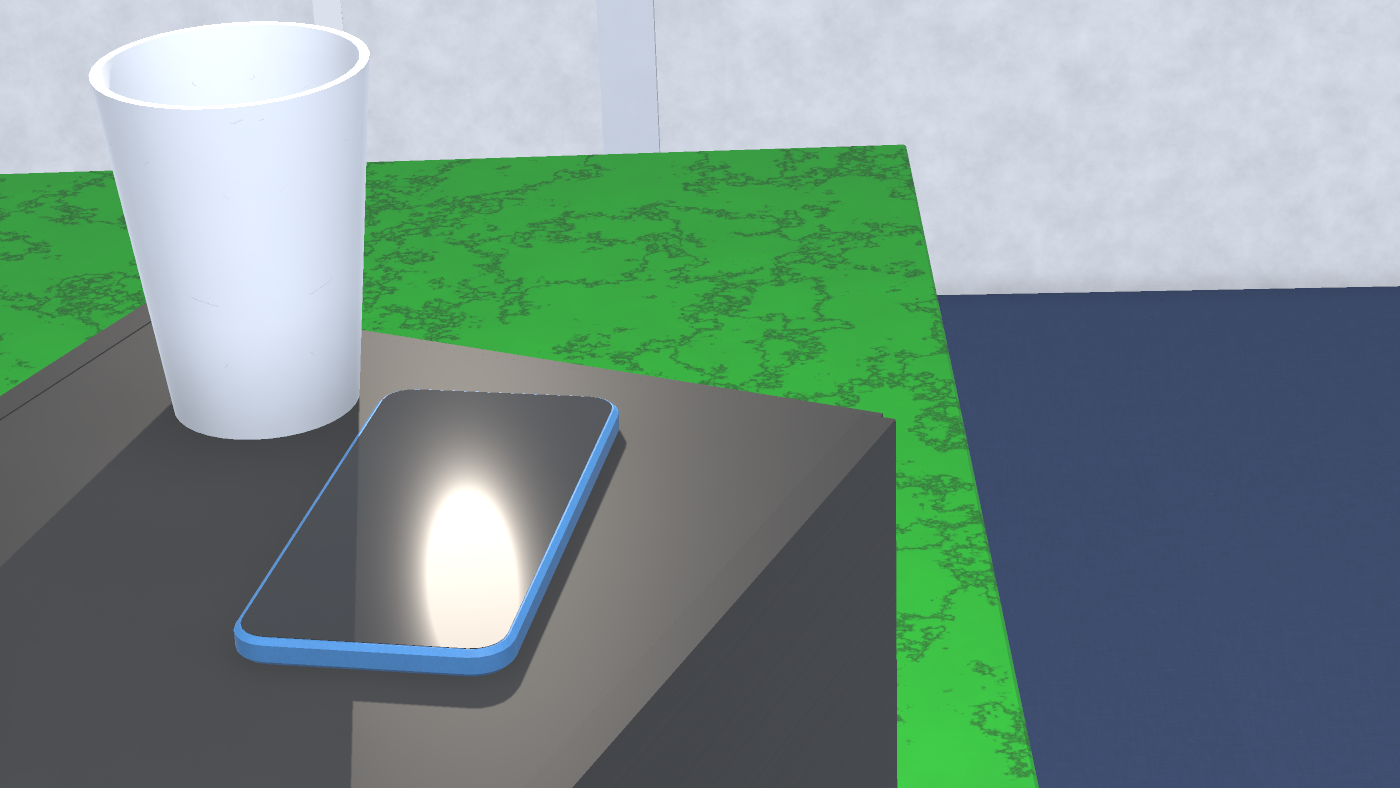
[INFO] the phone located at (433,535) observed depth: 30.5 inches
[INFO] the cup located at (245,215) to the surface at (1280,187) dist: 134.7 inches
[INFO] measured distance the phone located at (433,535) to the surface at (389,108): 131.8 inches
[INFO] depth at the cup located at (245,215): 32.0 inches
[INFO] nearer to lens (the surface at (1083,185) / the surface at (486,418)): The surface at (486,418)
[INFO] the surface at (127,382) distance from the surface at (1083,185): 129.6 inches
[INFO] viewer distance to the surface at (259,545): 31.1 inches
[INFO] larger camera distance the surface at (397,588) or the surface at (127,382): The surface at (127,382)
